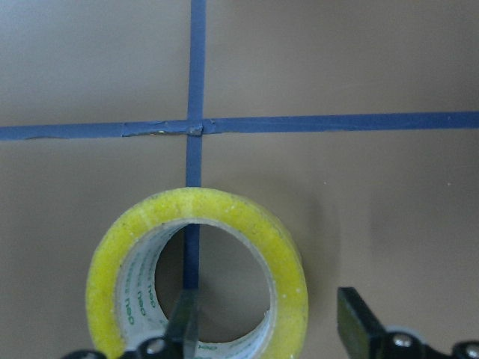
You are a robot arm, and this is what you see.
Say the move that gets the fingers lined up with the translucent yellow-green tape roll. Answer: left: 0.072 meters; down: 0.010 meters
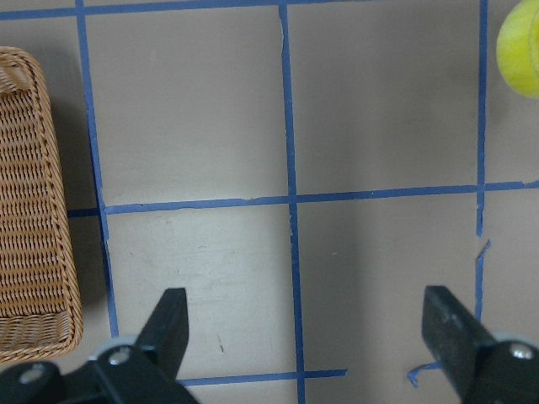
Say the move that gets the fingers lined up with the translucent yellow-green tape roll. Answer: right: 0.219 meters; up: 0.136 meters
